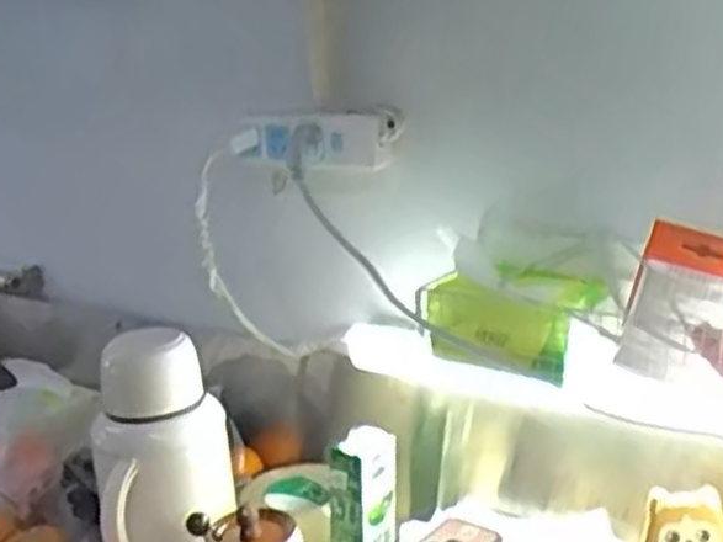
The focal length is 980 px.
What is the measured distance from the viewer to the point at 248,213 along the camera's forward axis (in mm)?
1049

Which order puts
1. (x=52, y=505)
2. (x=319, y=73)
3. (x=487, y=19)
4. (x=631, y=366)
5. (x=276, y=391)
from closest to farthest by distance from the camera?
(x=631, y=366)
(x=487, y=19)
(x=319, y=73)
(x=52, y=505)
(x=276, y=391)

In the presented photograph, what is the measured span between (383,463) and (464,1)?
1.406ft

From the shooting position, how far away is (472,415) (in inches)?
40.58

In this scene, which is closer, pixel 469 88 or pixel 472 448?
pixel 469 88

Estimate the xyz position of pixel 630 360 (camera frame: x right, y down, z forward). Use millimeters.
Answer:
(200, 66, 728)

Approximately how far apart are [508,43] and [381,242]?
22.2 centimetres

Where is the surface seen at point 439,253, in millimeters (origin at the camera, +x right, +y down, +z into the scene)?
(72, -16, 904)

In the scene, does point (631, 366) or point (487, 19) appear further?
point (487, 19)

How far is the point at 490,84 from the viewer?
34.36 inches

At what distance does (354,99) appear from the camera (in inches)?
37.28

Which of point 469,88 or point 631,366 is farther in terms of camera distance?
point 469,88

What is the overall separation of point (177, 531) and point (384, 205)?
1.195 ft

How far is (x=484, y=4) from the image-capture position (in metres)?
0.851

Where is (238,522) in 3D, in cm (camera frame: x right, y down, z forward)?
(-10.6, 21.7, 84.8)

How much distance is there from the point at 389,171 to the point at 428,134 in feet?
0.170

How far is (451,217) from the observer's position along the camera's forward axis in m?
0.908

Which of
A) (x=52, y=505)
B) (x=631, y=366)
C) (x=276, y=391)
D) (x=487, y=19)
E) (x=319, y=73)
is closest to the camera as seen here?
(x=631, y=366)

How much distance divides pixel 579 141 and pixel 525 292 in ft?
0.520

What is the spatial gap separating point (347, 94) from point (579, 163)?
237 mm

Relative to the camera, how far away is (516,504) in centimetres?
95.2

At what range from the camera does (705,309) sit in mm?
735

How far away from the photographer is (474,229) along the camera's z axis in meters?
0.905
